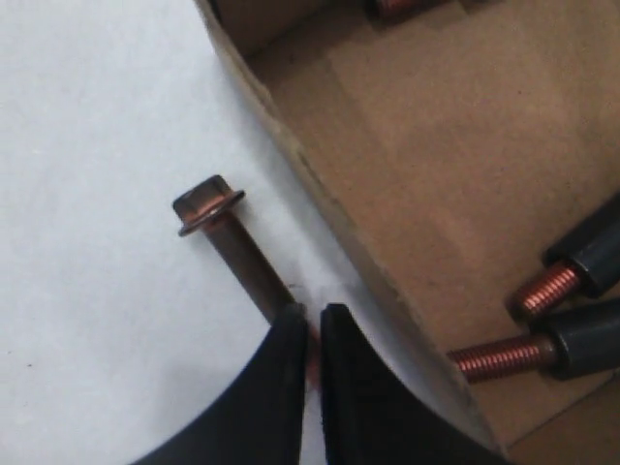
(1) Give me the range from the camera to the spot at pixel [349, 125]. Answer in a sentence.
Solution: The photo places the spot at pixel [349, 125] at a depth of 14.0cm.
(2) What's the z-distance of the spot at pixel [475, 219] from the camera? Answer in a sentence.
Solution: The distance between the lens and the spot at pixel [475, 219] is 14.7cm.
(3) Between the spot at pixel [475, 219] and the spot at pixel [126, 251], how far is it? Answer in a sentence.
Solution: The estimated distance from the spot at pixel [475, 219] to the spot at pixel [126, 251] is 10.4cm.
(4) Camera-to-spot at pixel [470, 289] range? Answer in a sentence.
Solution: Relative to the camera, the spot at pixel [470, 289] sits at a depth of 14.7cm.
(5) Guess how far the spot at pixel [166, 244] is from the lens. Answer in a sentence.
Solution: The spot at pixel [166, 244] sits 13.8cm from the camera.
